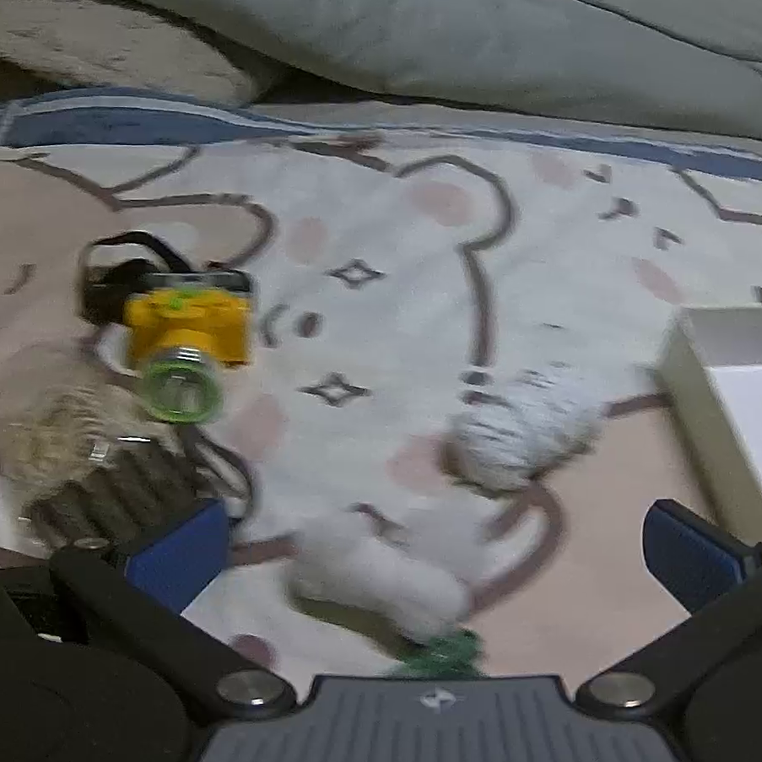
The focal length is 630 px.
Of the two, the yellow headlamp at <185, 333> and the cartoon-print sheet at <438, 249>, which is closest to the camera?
the yellow headlamp

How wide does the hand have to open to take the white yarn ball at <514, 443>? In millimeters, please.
44 millimeters

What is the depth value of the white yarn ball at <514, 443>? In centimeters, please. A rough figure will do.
Roughly 29 centimeters from the viewpoint.

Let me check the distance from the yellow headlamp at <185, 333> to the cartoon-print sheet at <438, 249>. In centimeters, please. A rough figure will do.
Around 19 centimeters, point to point.

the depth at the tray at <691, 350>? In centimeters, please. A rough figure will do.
The tray at <691, 350> sits about 33 centimeters away.

